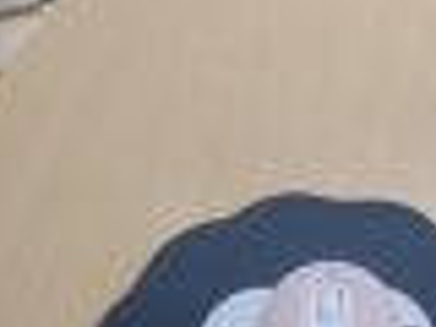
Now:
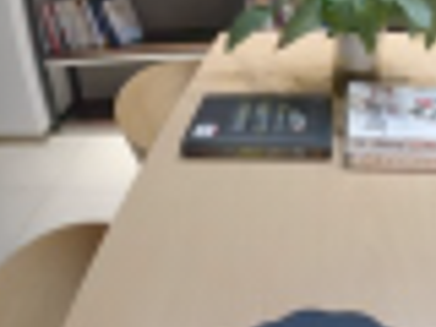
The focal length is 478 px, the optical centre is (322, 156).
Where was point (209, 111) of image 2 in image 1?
out of view
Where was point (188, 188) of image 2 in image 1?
[127, 3]
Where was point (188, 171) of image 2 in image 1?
out of view
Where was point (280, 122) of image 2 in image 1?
out of view
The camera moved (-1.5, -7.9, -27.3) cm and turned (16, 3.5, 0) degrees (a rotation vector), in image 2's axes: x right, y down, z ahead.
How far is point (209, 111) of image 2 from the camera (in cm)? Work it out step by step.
Same point in image 1: out of view, so can't triangulate
Depth by eye ≈ 84.6 cm
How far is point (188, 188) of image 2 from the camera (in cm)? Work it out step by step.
Same point in image 1: (127, 3)
Lens distortion: too large to triangulate
Depth by eye ≈ 70.7 cm
